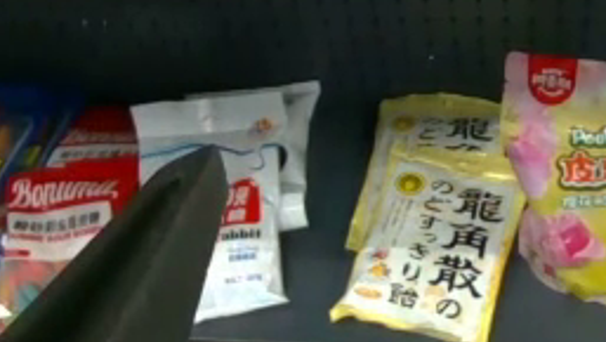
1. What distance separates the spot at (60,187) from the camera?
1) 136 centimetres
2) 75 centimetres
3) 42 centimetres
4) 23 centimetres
2)
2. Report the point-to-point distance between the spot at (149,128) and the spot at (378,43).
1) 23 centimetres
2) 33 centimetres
1)
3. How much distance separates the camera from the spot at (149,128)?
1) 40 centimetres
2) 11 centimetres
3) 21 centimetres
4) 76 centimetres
4)
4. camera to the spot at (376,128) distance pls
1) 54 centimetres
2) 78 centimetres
2)
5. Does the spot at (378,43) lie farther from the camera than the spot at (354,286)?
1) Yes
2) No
1)
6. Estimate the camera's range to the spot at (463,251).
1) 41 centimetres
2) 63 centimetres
2)
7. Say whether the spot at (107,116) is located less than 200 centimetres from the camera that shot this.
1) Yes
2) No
1)
